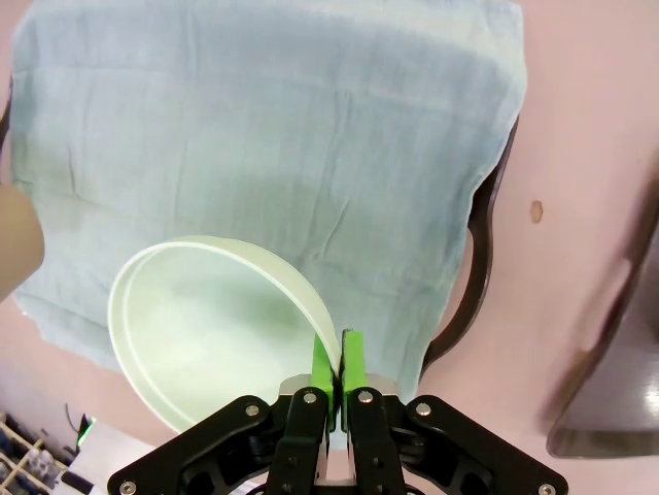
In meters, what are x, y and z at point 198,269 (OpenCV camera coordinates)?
(-0.059, 0.007, 0.161)

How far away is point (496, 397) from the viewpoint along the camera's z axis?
283 mm

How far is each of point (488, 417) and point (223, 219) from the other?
0.274 metres

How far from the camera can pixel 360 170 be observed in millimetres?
225

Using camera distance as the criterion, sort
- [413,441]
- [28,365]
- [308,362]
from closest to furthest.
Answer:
[413,441] < [308,362] < [28,365]

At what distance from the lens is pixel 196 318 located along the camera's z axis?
0.562 feet

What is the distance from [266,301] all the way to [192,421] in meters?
0.077

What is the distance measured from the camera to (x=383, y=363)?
26.5cm

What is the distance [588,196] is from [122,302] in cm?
29.3

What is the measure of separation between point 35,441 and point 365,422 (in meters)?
3.438

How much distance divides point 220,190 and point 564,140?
0.235 m

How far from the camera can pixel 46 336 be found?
33.4 cm

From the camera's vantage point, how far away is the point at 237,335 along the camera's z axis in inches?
6.84

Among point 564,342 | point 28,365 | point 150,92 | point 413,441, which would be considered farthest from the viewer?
point 28,365

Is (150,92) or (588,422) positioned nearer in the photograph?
(150,92)

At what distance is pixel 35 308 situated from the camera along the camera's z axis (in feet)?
0.966

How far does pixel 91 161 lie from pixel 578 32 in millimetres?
370

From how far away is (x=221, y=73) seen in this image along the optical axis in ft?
0.706

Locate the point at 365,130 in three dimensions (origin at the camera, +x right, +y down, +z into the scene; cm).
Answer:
(2.1, -7.4, 21.5)

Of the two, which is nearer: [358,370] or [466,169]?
[358,370]

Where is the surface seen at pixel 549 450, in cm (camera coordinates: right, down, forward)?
(19.7, 17.5, 26.5)

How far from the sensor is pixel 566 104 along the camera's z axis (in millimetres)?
200

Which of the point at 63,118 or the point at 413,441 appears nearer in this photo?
the point at 413,441
